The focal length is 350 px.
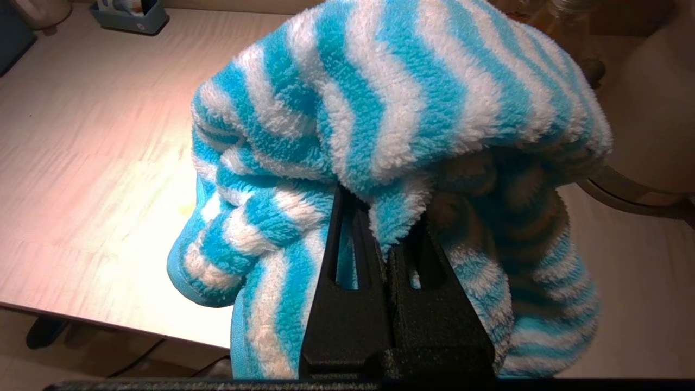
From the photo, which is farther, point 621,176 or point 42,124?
point 42,124

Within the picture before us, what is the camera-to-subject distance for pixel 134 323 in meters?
0.349

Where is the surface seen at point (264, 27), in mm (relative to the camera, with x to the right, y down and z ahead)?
(-140, -281, 576)

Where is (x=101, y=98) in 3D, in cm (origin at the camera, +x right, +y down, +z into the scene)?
(-34.3, -13.8, 48.0)

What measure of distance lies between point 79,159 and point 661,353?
2.188 ft

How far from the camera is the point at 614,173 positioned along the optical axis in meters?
0.365

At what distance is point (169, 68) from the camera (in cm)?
51.9

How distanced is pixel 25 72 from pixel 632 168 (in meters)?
0.795

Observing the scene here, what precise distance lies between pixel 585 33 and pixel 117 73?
0.572 metres

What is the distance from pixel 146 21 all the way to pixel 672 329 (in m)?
0.777

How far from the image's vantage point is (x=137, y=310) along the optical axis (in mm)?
357

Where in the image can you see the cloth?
[379,109]

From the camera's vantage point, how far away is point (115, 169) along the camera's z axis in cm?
42.9

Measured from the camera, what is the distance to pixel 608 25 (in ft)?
1.690

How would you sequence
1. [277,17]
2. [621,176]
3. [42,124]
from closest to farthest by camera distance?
[621,176] → [42,124] → [277,17]

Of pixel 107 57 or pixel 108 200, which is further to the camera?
pixel 107 57

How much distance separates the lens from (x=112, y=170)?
0.428 metres

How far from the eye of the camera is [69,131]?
17.75 inches
